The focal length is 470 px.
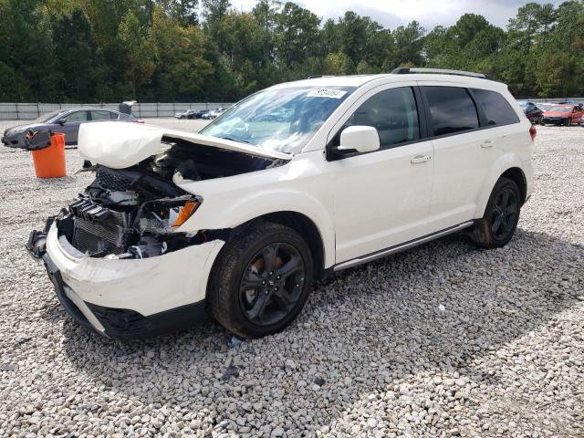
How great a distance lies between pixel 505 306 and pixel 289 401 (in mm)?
2207

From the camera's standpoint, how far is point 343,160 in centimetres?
359

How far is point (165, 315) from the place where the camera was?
293 cm

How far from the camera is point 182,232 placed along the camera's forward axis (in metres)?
2.89

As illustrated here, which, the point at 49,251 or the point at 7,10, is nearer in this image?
the point at 49,251

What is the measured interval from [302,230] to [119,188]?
4.50 ft

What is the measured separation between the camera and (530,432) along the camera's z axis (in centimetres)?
252

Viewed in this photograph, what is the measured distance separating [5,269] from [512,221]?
5475mm

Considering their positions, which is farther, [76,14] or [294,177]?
[76,14]

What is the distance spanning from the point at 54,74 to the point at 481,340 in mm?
61878

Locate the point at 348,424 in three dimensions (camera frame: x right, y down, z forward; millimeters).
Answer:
(308, 1130, 2578)

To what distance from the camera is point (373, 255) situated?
3.94m

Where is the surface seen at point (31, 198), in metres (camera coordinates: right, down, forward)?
(-4.49, -0.35, 8.09)

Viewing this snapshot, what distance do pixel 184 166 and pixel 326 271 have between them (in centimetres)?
133

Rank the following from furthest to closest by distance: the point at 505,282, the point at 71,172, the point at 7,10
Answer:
the point at 7,10 → the point at 71,172 → the point at 505,282

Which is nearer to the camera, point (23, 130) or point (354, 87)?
point (354, 87)

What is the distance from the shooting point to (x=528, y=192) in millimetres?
5430

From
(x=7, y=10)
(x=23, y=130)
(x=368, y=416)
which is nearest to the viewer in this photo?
(x=368, y=416)

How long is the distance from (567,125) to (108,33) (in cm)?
5944

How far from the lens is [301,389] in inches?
113

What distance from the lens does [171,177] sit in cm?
333

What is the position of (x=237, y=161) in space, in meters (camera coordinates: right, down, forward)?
(-0.41, -0.43, 3.55)

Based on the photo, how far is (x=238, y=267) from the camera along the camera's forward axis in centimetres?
307
